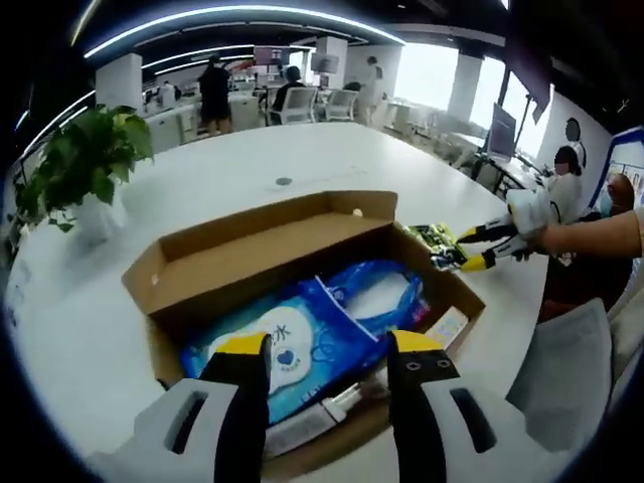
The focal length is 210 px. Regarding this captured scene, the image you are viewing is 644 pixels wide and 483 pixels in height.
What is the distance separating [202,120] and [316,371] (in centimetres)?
281.0

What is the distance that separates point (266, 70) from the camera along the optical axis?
7.959 feet

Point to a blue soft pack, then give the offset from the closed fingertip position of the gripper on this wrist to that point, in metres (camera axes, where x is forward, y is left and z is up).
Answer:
[322,332], offset (0.064, 0.004, -0.037)

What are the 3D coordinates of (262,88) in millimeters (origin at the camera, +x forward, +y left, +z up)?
(2444, 1002, 2245)

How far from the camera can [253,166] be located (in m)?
0.540

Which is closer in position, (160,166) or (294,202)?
(294,202)

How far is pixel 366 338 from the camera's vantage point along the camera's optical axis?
181 mm

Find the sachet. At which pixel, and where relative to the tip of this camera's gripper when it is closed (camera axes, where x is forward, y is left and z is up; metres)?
(435, 240), offset (0.249, -0.204, 0.048)

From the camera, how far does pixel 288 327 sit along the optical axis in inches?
7.30

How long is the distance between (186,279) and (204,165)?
50.0 centimetres

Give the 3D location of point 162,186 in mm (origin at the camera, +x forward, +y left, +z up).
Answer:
(443, 465, 148)

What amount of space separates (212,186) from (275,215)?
0.247m

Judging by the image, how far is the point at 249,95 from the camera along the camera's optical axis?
8.478 feet

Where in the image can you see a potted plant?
[85, 165]

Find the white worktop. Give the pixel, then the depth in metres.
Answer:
[252, 161], 0.567 metres

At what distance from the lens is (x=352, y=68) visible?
420.2cm

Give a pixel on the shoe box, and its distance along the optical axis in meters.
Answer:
(448, 285), 0.206 meters

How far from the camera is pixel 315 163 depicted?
583 millimetres

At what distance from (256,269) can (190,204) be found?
32.9 cm

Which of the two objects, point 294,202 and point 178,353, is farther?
point 294,202

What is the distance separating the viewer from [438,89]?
11.425ft
